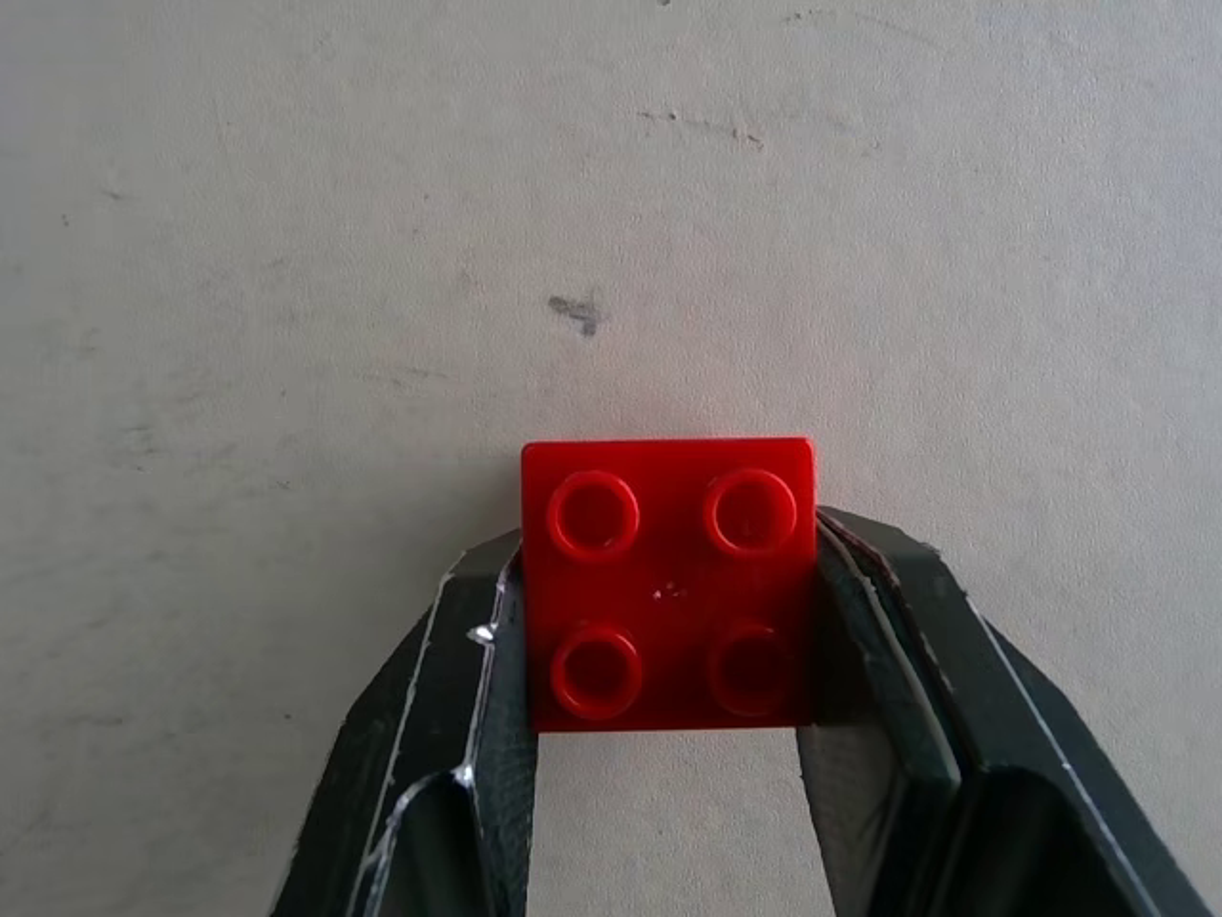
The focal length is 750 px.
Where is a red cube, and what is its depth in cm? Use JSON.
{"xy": [669, 583], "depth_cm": 8.1}
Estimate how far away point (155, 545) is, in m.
0.107
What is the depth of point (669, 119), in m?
0.110
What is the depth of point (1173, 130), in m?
0.110
